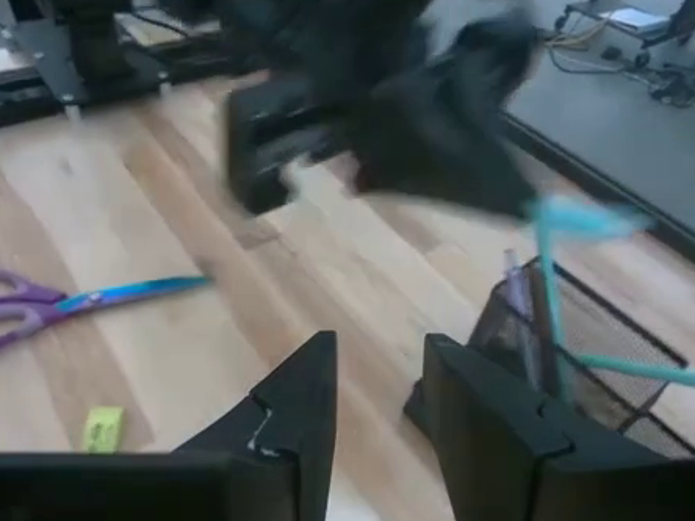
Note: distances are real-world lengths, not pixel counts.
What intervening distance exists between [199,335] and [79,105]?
0.33m

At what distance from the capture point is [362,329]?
1.319 ft

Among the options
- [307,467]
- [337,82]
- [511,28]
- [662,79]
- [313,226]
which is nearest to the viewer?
[307,467]

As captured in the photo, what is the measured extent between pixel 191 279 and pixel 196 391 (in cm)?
10.0

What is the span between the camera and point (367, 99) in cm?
21.2

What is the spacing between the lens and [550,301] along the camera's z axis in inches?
12.81

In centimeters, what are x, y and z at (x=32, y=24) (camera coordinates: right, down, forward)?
(-40.1, -30.0, 63.1)

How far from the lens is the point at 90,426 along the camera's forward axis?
0.32 metres

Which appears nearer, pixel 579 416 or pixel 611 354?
pixel 579 416

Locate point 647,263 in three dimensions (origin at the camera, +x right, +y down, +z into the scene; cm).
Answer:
(29.0, 0.3, 49.6)

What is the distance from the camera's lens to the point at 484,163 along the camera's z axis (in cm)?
21.9

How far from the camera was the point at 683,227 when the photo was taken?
0.51 meters

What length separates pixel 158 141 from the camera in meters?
0.54

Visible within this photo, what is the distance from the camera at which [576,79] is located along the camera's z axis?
279.7cm

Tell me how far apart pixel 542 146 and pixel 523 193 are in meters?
0.41

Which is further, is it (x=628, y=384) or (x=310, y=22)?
(x=628, y=384)

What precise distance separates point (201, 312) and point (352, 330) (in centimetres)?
12.0

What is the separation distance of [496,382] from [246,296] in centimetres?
34.6

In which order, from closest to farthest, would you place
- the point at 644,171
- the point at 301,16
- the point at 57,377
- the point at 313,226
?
the point at 301,16, the point at 57,377, the point at 313,226, the point at 644,171

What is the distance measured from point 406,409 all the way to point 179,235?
9.68 inches

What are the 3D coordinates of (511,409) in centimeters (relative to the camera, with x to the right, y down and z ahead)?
(2.3, 2.1, 7.1)

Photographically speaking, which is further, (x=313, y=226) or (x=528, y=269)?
(x=313, y=226)

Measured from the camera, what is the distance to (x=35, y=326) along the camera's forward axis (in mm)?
361
